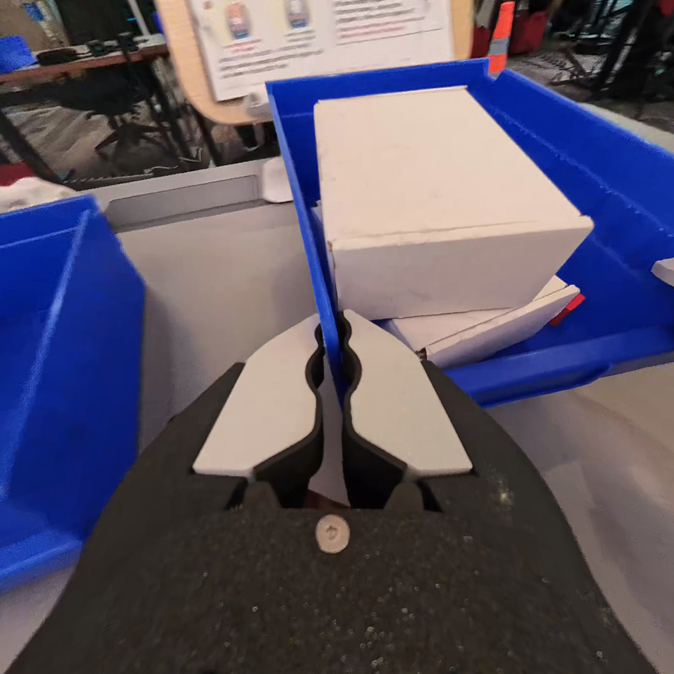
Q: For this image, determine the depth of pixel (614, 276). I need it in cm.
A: Approx. 18.7 centimetres.
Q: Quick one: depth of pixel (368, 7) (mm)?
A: Approx. 310 millimetres.
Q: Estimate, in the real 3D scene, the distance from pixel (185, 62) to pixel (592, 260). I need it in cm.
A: Approx. 43.8 centimetres.
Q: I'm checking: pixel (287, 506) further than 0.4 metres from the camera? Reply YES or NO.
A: NO.
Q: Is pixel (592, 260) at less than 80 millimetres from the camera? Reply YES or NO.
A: NO.
